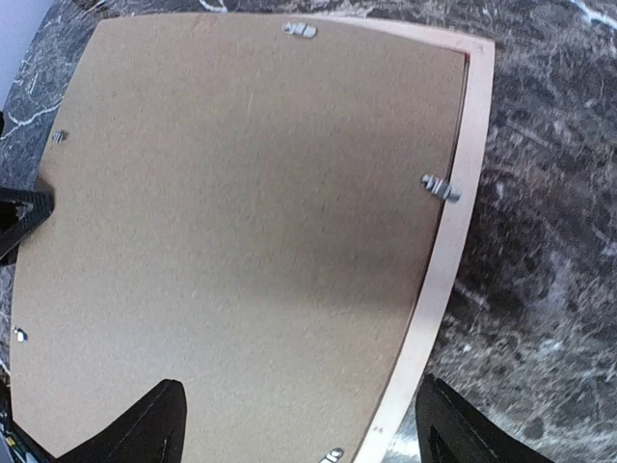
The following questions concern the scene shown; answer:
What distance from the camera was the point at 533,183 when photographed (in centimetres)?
16.6

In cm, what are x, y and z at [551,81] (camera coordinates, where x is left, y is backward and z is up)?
(-17.4, -16.5, 10.4)

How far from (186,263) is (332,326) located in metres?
0.092

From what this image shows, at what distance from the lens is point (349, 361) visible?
17.1 centimetres

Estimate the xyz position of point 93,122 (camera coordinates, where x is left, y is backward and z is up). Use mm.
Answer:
(158, -209, 83)

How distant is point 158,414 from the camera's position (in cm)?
7.7

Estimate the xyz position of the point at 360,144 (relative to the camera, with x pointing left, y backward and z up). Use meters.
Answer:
(-0.034, -0.181, 0.050)

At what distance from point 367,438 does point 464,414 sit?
4.77 inches

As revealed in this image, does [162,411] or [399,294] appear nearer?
[162,411]

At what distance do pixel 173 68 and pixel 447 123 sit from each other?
185 mm

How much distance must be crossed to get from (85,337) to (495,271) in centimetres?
27.6

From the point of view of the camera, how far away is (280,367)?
176 mm

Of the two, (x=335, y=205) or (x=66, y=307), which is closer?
(x=335, y=205)

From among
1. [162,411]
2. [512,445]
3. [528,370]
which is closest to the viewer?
[512,445]

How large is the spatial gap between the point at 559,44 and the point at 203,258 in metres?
0.293

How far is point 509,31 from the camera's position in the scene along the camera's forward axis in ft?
0.580

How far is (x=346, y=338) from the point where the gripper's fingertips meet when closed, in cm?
8.3

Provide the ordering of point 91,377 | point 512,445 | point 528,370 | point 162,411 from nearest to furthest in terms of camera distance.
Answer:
point 512,445
point 162,411
point 528,370
point 91,377

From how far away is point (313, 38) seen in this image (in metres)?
0.188

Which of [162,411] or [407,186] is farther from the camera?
[407,186]

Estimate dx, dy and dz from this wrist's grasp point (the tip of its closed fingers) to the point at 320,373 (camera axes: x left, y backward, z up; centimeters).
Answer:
(-1.1, -8.0, -2.7)

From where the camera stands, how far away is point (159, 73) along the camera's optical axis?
20.3cm

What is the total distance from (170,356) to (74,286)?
0.093 m

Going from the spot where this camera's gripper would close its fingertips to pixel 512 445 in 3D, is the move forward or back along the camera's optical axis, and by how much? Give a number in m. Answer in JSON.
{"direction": "back", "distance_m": 0.041}

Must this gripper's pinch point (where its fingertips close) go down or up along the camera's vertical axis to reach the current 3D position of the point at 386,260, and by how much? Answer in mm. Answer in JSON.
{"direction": "up", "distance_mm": 36}

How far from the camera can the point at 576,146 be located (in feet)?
0.517

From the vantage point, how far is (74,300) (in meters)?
0.200
